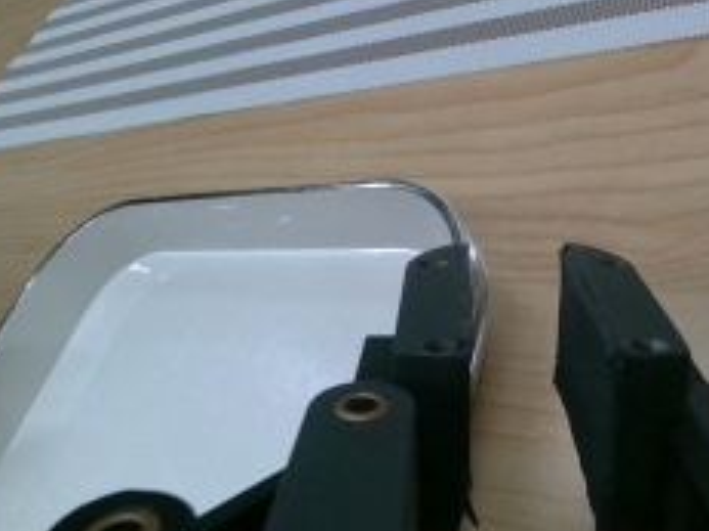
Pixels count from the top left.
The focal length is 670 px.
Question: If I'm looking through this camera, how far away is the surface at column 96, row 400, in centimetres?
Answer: Approx. 21.0 cm.

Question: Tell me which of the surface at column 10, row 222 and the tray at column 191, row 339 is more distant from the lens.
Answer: The surface at column 10, row 222.

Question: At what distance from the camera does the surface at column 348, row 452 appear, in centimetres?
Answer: Approx. 6.5 cm.

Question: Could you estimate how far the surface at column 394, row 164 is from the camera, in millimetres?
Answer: Approx. 213 mm.

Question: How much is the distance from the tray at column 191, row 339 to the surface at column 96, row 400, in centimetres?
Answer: Approx. 3.4 cm.

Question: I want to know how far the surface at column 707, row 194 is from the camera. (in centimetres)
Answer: Approx. 14.8 cm.

